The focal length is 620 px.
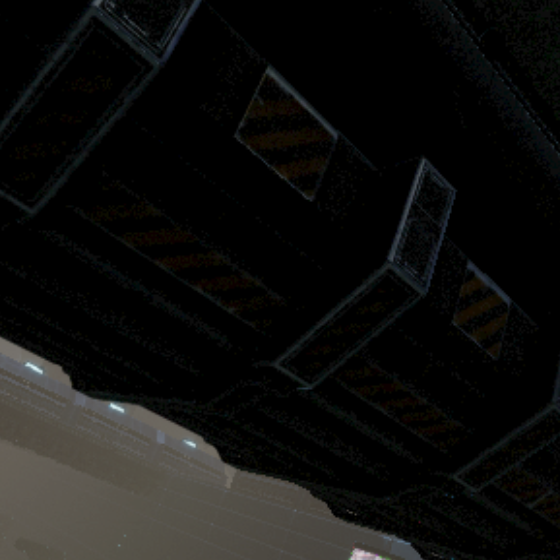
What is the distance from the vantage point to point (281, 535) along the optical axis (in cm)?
2978

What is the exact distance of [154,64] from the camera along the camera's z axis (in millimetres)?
1803

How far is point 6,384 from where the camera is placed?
111 ft

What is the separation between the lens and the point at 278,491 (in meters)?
32.1

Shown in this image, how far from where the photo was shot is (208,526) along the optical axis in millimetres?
34061

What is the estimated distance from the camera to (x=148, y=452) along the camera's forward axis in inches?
1527

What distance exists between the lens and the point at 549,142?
9.90 feet

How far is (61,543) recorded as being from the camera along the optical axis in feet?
147
